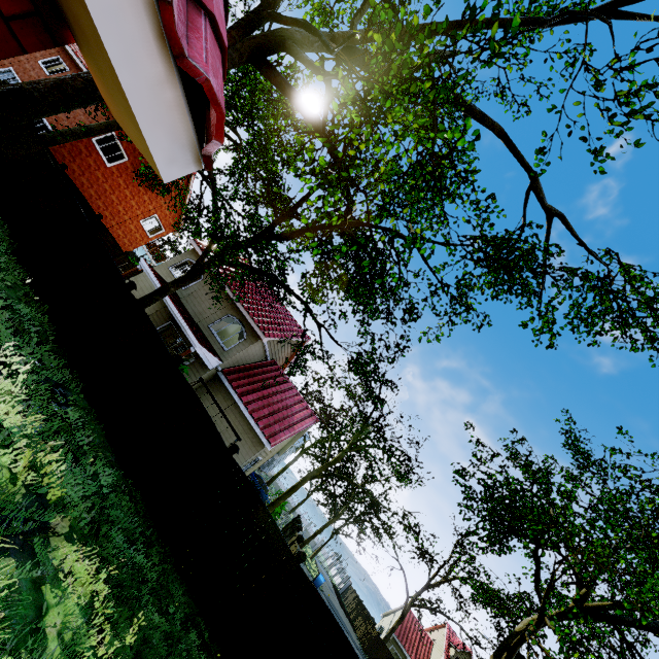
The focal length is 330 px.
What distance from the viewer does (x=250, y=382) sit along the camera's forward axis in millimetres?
19734

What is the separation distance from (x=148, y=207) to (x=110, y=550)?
27.0m

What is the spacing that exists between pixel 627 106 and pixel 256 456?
2008 centimetres

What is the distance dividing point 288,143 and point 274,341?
15.9m

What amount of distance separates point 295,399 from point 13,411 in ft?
53.5

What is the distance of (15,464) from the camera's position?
5.01 m

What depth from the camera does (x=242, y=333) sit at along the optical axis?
19547mm

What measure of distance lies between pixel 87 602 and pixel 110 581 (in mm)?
528

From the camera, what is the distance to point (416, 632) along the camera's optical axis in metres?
41.8

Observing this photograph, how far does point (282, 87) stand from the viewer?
1154cm

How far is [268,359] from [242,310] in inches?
176

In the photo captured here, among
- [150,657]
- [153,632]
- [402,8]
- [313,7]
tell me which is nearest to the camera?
[150,657]

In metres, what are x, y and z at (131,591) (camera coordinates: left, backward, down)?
(3.34, -5.55, 4.41)

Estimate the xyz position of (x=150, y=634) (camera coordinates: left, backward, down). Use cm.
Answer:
(284, -523, 485)

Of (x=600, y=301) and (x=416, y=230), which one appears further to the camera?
(x=600, y=301)

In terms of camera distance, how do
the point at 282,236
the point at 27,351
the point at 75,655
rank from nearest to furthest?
the point at 75,655 → the point at 27,351 → the point at 282,236

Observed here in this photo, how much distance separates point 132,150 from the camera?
22.5 metres

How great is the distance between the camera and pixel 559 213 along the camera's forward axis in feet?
47.8

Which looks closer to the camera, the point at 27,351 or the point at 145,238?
the point at 27,351

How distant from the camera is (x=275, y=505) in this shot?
2091cm

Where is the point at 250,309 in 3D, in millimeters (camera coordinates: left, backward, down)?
(4770, -19953, -1216)

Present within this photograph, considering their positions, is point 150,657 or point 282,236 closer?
point 150,657

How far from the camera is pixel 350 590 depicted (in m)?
51.6
